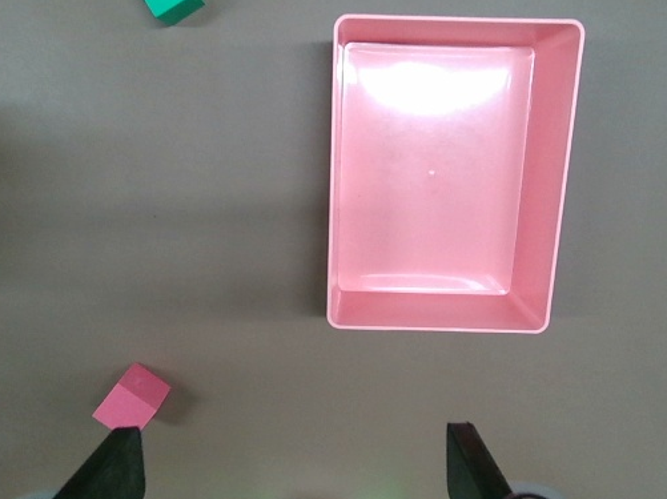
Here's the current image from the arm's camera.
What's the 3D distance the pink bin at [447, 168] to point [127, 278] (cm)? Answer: 42.6 centimetres
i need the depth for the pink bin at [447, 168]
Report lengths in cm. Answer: 61.9 centimetres
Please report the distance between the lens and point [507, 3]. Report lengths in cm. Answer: 57.3 centimetres
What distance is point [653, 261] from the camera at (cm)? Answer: 64.5 centimetres
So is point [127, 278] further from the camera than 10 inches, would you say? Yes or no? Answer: yes
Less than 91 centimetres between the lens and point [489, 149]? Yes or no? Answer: yes
